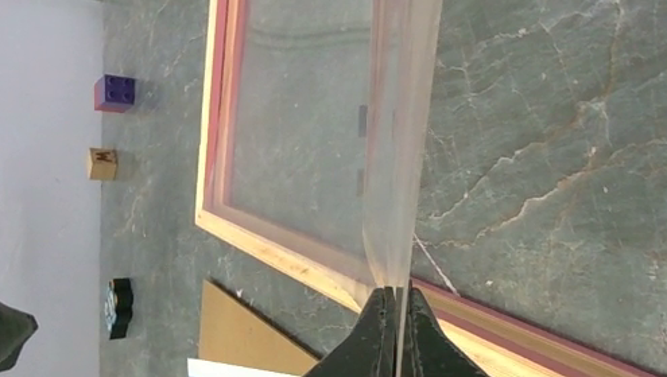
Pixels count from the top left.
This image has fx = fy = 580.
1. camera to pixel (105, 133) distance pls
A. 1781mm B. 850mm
B.
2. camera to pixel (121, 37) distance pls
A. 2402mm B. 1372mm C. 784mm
C.
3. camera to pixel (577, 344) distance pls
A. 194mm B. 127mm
A.
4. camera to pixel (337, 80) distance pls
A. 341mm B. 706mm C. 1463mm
A.
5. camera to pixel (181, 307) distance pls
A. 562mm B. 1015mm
A.
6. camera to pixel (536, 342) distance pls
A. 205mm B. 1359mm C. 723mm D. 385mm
A.
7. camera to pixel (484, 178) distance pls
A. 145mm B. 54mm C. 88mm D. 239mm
D.
